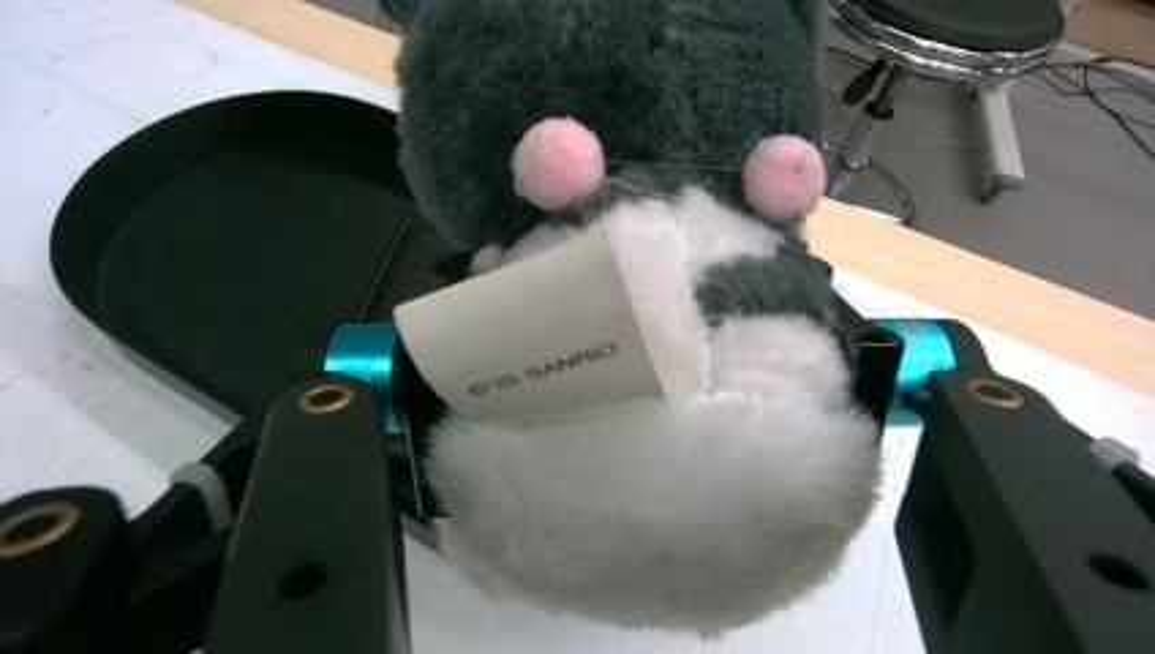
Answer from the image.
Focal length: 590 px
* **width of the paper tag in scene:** 2cm
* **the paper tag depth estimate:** 8cm
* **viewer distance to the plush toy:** 9cm
